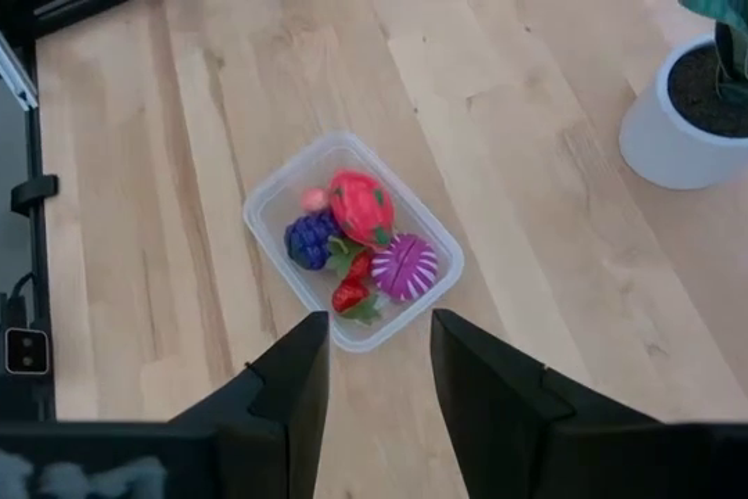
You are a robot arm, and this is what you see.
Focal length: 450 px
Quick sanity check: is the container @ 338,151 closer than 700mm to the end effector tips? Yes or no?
yes
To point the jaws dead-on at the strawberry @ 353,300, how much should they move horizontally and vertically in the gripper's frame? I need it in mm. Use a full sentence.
To center the strawberry @ 353,300 on the tool axis, the gripper moves 4mm to the right and 111mm down.
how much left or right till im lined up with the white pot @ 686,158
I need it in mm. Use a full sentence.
Relative to the jaws, the side-to-side position of the white pot @ 686,158 is 251mm to the right.
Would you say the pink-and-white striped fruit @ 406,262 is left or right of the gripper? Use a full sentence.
Compared with the jaws, the pink-and-white striped fruit @ 406,262 is off to the right.
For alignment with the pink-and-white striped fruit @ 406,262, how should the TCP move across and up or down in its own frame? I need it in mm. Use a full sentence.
In the gripper's own frame, pointing the fingers straight at the pink-and-white striped fruit @ 406,262 calls for a shift of 45mm to the right and 77mm down.
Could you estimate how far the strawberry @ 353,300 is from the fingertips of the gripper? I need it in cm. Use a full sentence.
The Euclidean distance from the gripper fingertips to the strawberry @ 353,300 is 26.1cm.
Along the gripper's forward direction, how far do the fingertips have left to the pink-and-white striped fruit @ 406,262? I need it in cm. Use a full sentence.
Moving straight along its axis, the tool tip reaches the level of the pink-and-white striped fruit @ 406,262 after 23.3cm.
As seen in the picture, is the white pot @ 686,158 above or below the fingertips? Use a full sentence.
The white pot @ 686,158 appears above the fingertips in the picture.
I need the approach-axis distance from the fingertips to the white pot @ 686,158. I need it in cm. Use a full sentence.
For the fingertips to be even with the white pot @ 686,158, the arm must advance 23.9cm.
